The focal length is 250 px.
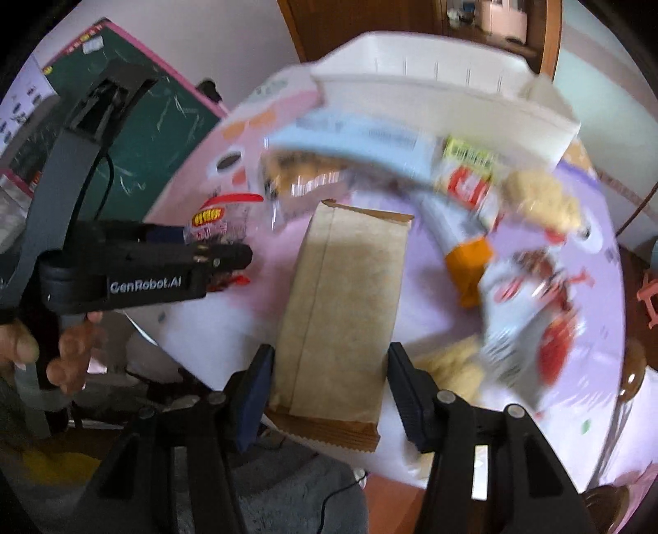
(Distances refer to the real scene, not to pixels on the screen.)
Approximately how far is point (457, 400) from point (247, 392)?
2.86 inches

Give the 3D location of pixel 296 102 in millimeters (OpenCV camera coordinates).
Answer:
(-58, -310, 348)

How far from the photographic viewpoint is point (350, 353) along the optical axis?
110 mm

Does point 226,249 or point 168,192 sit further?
point 168,192

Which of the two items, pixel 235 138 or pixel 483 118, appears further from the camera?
pixel 235 138

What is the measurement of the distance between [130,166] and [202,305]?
0.511 m

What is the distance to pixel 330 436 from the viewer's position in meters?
0.101

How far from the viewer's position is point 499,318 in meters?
0.115

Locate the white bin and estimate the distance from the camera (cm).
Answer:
(444, 95), 17.6 cm

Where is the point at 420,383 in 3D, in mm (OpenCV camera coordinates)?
(34, 38, 85)

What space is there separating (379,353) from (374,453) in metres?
0.096

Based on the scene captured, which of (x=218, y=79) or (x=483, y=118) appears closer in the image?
(x=483, y=118)

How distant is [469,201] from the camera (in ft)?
0.554

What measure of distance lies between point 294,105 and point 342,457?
0.472 meters

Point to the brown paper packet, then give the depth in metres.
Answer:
(341, 311), 0.116 metres

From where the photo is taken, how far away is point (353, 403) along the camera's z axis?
0.339 ft

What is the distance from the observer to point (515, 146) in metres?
0.185

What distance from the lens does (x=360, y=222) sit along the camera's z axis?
13.3 cm

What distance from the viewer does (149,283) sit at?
8.2cm
